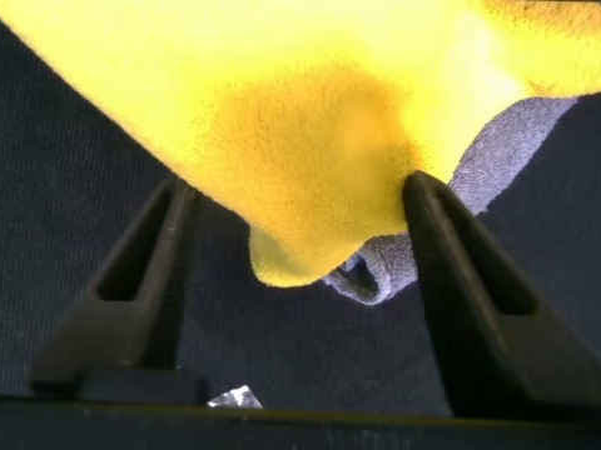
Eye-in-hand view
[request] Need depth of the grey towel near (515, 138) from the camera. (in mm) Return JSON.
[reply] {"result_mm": 175}
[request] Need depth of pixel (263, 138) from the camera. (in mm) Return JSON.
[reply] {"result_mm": 97}
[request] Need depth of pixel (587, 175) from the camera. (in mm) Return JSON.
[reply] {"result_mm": 246}
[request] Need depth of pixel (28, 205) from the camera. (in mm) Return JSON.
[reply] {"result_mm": 147}
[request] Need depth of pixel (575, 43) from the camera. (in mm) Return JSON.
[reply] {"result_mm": 119}
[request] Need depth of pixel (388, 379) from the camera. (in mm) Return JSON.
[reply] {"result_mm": 216}
